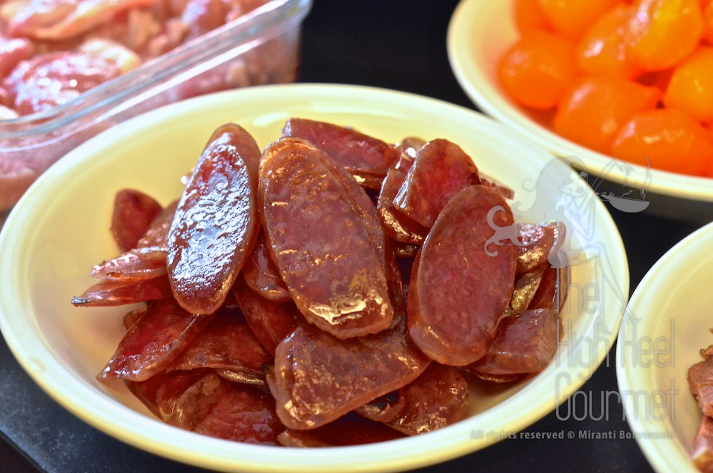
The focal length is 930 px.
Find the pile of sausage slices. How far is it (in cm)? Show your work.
Pixel: (328, 289)
Opposite edges: (72, 300), (564, 275)
Size in the image = sqrt((564 - 72)**2 + (300 - 275)**2) = 493 px
Real size ~ 11.6 cm
Depth = focal length * real size / size in the image = 930 * 11.6 / 493 = 21.9 cm
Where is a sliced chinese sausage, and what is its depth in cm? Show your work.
Pixel: (321, 241)
Opposite edges: (275, 141), (363, 334)
Size in the image = sqrt((363 - 275)**2 + (334 - 141)**2) = 212 px
Real size ~ 4.9 cm
Depth = focal length * real size / size in the image = 930 * 4.9 / 212 = 21.5 cm
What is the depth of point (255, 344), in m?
0.221
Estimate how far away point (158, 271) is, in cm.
22.7
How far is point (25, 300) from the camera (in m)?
0.223
